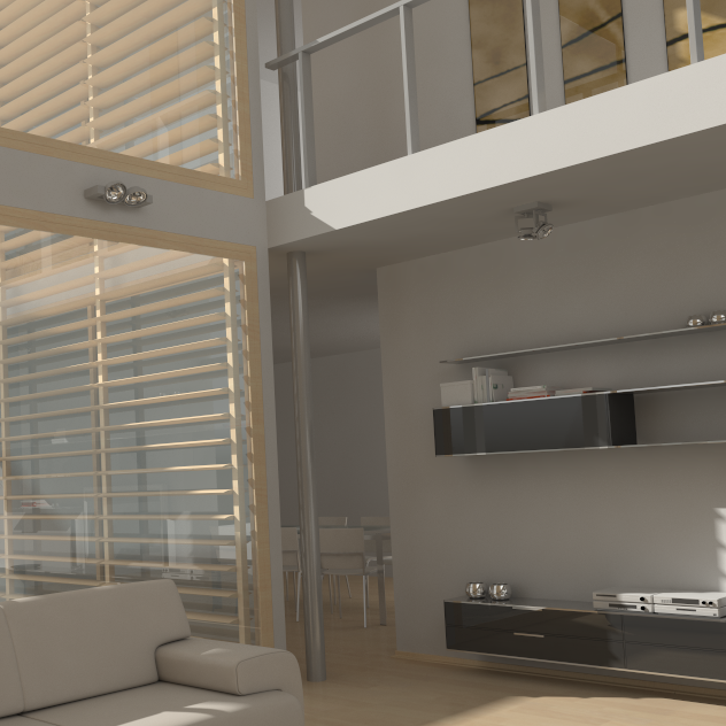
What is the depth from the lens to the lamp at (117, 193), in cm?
550.0
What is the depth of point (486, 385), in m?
6.33
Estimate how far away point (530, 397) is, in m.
6.05
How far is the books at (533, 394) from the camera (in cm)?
606.0
